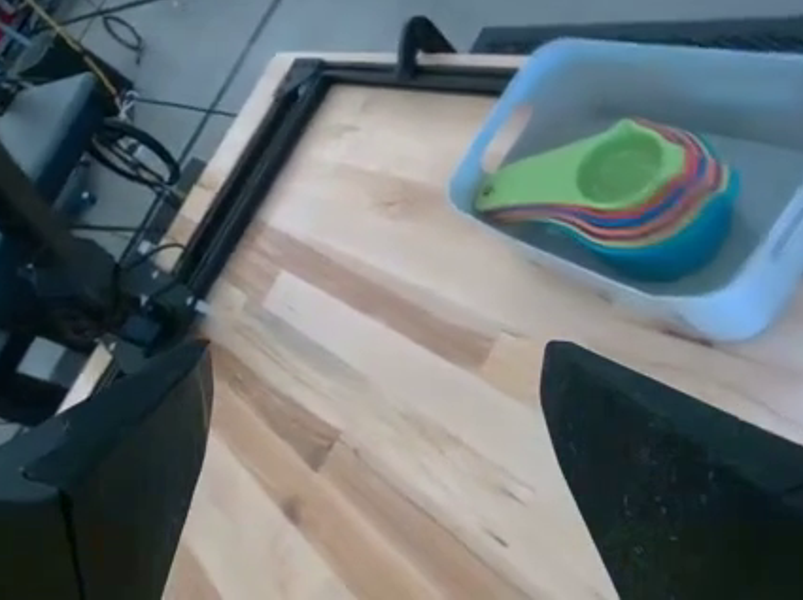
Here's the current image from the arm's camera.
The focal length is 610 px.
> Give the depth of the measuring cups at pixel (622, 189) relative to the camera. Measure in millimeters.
Maybe 348 mm.
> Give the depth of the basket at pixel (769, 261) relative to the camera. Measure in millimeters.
Maybe 291 mm.
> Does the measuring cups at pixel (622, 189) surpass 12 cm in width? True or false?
false
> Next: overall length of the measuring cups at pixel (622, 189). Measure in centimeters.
It's 11.7 cm long.
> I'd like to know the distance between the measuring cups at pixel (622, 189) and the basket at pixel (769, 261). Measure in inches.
About 3.3 in.
